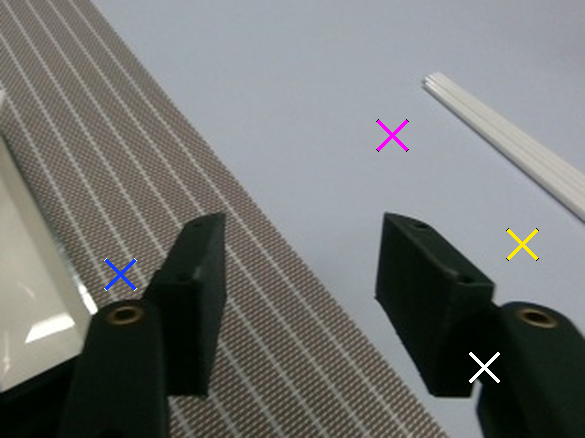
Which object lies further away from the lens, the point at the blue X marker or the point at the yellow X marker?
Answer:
point at the yellow X marker
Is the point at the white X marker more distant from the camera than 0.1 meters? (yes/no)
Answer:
No
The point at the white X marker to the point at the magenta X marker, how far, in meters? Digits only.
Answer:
0.194
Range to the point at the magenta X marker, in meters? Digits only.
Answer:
0.250
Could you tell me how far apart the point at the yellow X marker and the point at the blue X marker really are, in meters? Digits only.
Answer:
0.198
